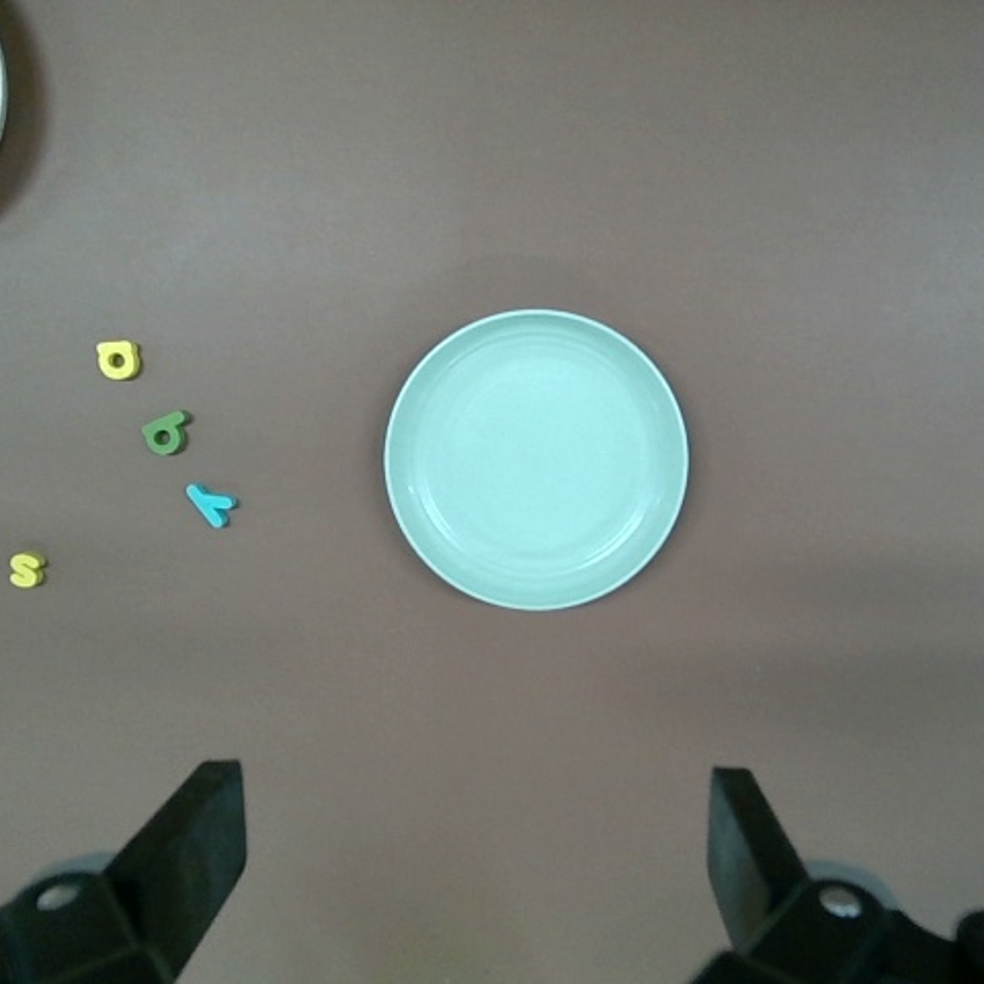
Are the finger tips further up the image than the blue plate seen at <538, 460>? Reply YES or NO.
NO.

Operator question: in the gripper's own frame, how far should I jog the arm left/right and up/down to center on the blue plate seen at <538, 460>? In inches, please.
Right: 0.6 in, up: 1.6 in.

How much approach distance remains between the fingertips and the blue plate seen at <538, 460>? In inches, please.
15.0 in.

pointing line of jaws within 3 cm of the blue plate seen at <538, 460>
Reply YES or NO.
NO

